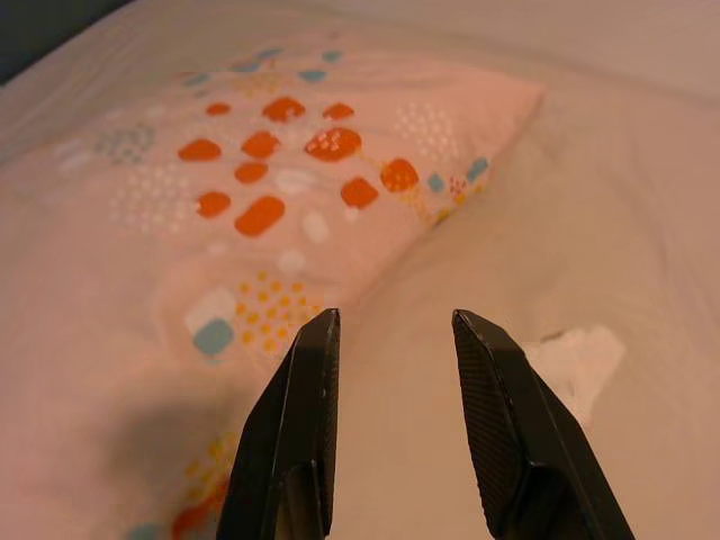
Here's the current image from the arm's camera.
[request] Estimate depth: point (419, 172). [centimetres] Answer in JSON.
[reply] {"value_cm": 37.9}
[request] Camera-to-crumpled white tissue at (579, 359) range? [centimetres] Answer in JSON.
[reply] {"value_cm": 37.8}
[request] Who's farther from the camera here, point (14, 183) or point (250, 366)? Answer in JSON.
[reply] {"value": "point (14, 183)"}
[request] What is the depth value of point (180, 223)? [centimetres] Answer in JSON.
[reply] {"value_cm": 30.8}
[request] Can you tell how far point (612, 201) is from the camera? [centimetres] Answer in JSON.
[reply] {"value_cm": 53.5}
[request] Find the depth of point (408, 521). [centimetres] Answer in JSON.
[reply] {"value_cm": 32.1}
[request] Check whether the distance from the camera to point (208, 510) exceeds 70 cm. Answer in JSON.
[reply] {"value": false}
